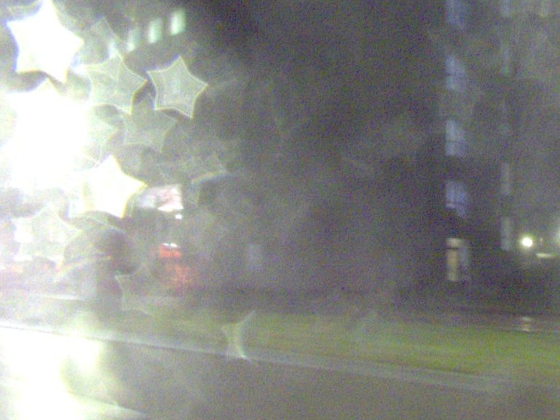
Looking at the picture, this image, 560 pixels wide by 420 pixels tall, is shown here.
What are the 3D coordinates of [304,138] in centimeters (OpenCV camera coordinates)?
(151, -407, 4465)

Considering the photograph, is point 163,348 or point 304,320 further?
point 304,320

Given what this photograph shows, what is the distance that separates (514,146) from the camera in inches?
2086

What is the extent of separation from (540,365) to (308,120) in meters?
36.7

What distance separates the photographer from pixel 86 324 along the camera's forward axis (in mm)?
15565

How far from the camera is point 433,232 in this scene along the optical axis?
4642cm

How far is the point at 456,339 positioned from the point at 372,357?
9.64 ft

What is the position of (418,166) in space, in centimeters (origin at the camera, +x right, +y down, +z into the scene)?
(861, -264, 4598)

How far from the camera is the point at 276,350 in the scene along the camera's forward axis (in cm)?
1058

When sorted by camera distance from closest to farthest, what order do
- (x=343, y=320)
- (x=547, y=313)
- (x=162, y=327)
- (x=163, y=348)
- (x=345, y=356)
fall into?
(x=345, y=356), (x=163, y=348), (x=162, y=327), (x=343, y=320), (x=547, y=313)

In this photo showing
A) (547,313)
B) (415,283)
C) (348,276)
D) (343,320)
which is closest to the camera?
(343,320)

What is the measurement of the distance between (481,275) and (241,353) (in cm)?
4125

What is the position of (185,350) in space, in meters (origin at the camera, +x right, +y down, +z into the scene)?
(-1.43, 2.13, 12.04)

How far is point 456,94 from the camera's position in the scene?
160 feet

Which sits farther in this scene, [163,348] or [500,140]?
[500,140]

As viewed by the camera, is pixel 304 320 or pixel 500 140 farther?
pixel 500 140

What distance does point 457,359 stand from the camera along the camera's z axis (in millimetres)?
9067

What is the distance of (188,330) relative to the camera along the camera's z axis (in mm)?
13688

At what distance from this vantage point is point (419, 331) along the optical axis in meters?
12.8

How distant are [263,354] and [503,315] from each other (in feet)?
49.1

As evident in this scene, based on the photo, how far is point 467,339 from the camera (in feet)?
37.8

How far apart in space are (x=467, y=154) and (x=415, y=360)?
41.8 meters

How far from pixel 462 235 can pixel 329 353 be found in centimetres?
4020
